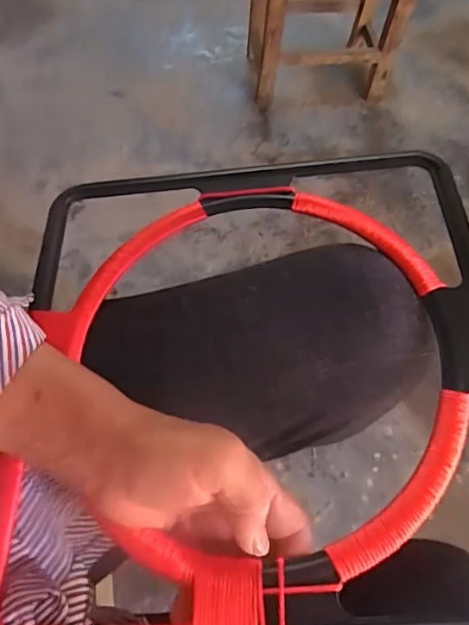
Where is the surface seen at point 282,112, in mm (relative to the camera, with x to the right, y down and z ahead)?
(100, -414, 1028)

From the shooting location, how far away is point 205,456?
272 millimetres

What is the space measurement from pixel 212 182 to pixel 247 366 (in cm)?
16.9

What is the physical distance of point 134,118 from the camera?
3.662 feet

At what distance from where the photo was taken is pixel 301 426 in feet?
1.223

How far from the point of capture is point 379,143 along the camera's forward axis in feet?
3.315

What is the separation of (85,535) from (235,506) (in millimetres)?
156

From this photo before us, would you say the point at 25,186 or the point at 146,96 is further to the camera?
the point at 146,96

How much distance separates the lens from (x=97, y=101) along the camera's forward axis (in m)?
1.102

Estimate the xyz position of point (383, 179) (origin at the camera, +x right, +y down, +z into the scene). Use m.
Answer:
(0.306, -0.273, 1.031)

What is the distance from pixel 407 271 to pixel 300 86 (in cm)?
82.5

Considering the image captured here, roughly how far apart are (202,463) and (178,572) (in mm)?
78

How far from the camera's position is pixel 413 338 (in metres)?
0.350

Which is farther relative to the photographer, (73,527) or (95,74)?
(95,74)

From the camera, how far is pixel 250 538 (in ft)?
0.917

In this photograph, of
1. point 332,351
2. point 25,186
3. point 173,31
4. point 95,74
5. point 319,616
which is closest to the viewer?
point 319,616

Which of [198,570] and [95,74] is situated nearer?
[198,570]

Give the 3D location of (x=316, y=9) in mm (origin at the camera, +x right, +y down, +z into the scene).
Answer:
(178, -654, 1049)

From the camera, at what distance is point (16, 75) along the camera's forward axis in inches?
42.84

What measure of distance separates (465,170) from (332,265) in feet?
2.614

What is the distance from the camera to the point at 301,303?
348 millimetres

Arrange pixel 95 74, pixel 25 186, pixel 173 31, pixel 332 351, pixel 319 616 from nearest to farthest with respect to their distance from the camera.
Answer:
pixel 319 616 → pixel 332 351 → pixel 25 186 → pixel 95 74 → pixel 173 31

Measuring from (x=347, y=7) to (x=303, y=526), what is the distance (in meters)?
1.081
